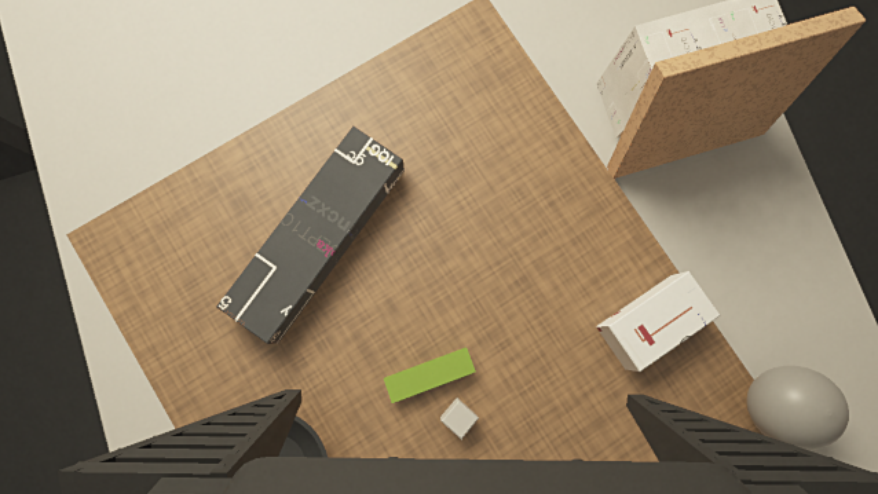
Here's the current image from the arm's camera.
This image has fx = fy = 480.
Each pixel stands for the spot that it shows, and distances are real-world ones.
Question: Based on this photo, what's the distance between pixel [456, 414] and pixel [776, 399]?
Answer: 214 millimetres

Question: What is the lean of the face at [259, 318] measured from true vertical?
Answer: 90°

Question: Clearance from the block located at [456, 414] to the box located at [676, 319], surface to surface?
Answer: 112 millimetres

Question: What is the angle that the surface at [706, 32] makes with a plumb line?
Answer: 90°

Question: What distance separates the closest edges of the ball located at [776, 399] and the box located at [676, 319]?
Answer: 50 millimetres

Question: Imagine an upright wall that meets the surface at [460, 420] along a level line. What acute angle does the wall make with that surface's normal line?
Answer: 0°

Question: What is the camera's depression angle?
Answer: 79°

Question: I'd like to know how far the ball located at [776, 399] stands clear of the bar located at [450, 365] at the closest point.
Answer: 194 millimetres

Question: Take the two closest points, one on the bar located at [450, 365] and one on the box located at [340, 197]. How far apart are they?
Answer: 80 millimetres

